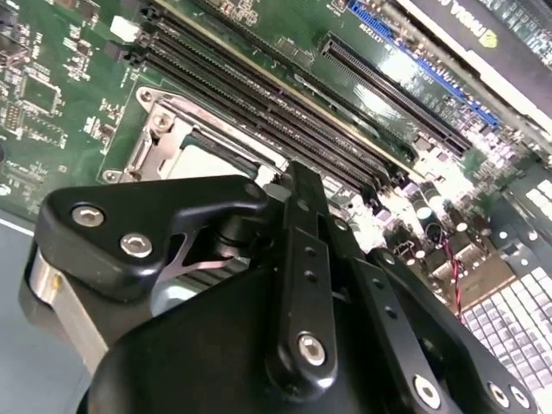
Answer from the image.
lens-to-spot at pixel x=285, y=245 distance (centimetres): 9
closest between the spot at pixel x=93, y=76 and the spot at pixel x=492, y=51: spot at pixel x=492, y=51
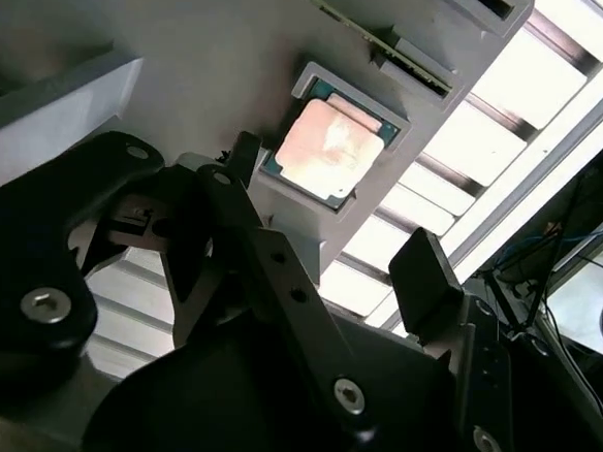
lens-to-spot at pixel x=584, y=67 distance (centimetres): 20
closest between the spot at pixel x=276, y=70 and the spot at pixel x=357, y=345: spot at pixel x=357, y=345
